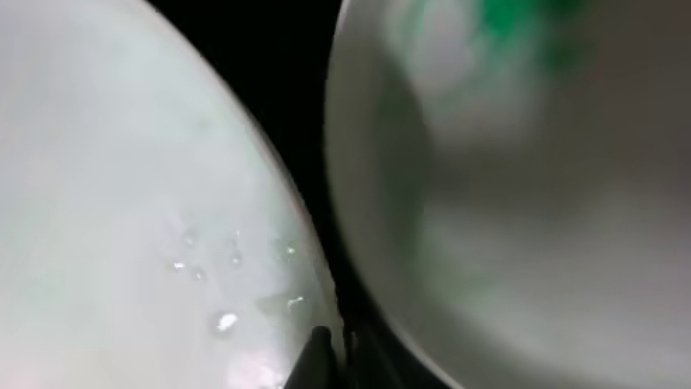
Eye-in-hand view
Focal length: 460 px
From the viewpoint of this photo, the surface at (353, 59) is 129 mm away.
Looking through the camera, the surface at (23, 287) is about 125 mm away.
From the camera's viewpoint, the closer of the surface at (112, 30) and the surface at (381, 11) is the surface at (112, 30).
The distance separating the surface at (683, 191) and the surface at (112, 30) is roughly 161 mm.
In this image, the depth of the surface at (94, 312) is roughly 122 mm.
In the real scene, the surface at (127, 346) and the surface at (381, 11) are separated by 115 mm, point to point.
